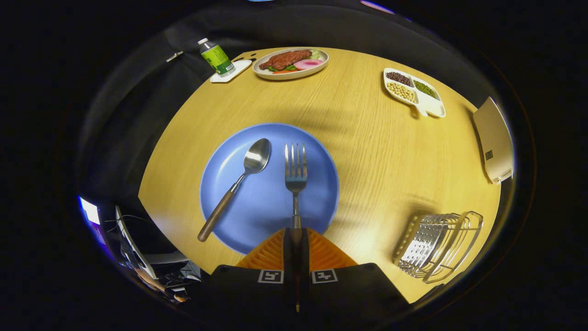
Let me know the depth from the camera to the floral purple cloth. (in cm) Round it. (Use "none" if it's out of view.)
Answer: none
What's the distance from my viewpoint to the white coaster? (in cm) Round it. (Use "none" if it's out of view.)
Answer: 35 centimeters
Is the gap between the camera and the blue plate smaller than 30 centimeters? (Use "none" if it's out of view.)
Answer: yes
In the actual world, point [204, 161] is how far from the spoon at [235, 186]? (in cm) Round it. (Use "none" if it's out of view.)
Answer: 11 centimeters
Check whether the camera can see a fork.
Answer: yes
